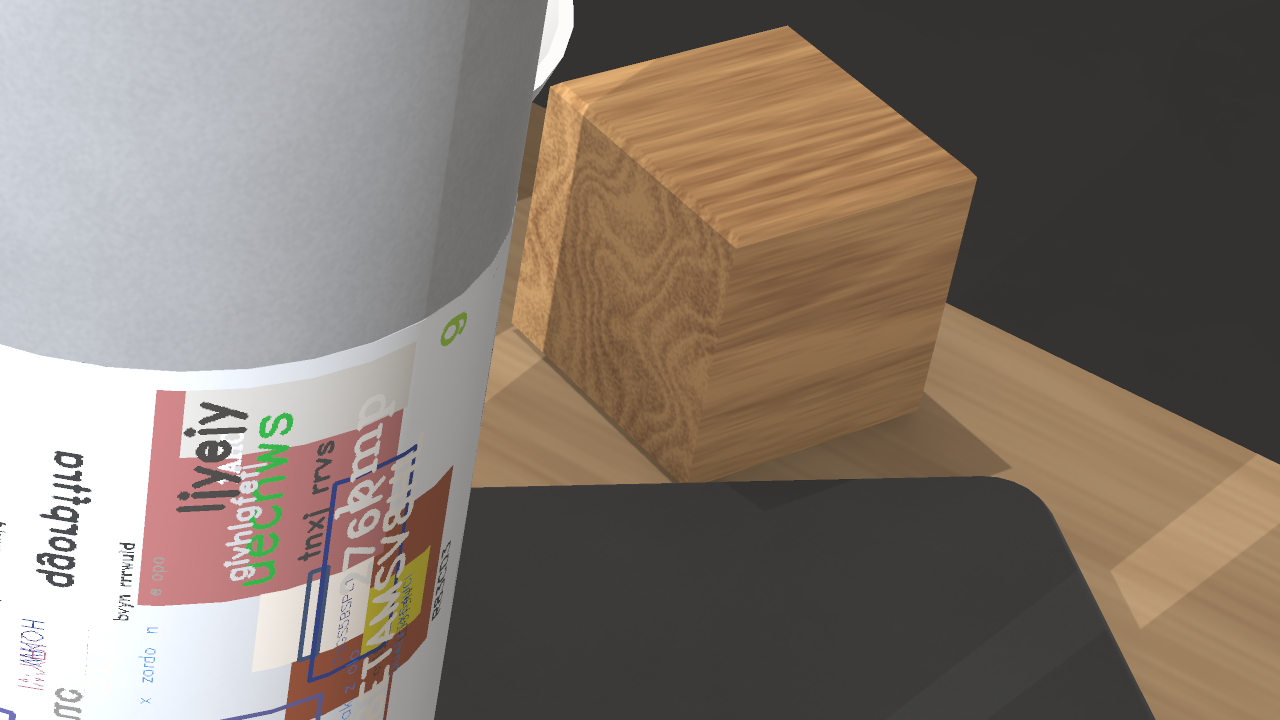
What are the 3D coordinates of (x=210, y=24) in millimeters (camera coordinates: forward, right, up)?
(348, -44, 34)

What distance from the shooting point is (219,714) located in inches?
16.00

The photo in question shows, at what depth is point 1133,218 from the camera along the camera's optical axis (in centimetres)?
247.5

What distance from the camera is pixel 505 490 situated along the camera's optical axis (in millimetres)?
604

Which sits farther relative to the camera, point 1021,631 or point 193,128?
point 1021,631

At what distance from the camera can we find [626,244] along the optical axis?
0.62m

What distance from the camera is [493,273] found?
1.320ft

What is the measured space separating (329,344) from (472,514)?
22.0 cm

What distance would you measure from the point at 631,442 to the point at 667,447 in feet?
0.04

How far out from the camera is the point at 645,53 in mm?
2556

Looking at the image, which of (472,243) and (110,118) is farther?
(472,243)

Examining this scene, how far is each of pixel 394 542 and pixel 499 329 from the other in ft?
0.82

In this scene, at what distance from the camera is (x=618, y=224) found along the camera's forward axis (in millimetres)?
620

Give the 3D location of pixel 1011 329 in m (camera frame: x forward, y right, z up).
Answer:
(2.334, 0.253, 0.021)

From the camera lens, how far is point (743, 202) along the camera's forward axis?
0.60m

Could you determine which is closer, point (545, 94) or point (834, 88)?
point (834, 88)

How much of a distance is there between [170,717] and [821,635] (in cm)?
20.1
